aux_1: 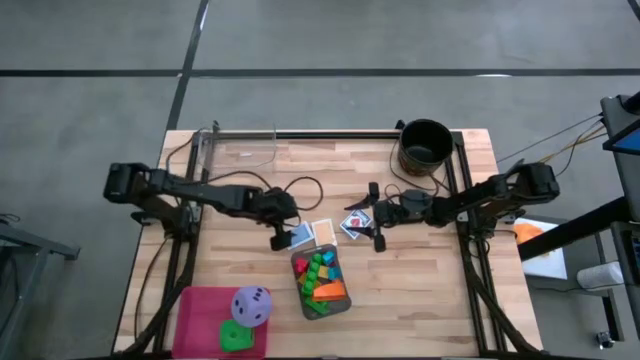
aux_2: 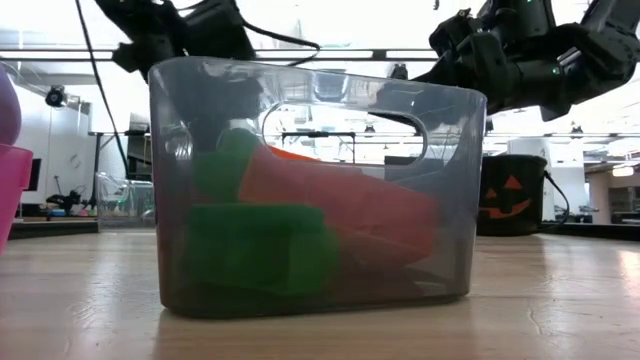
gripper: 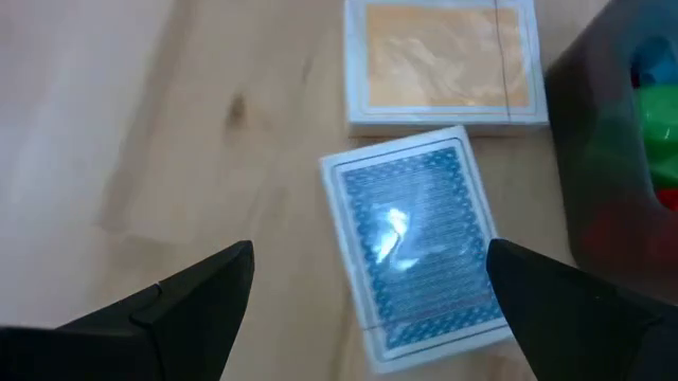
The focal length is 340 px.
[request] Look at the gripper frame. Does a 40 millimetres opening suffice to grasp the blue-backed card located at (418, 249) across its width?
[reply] No
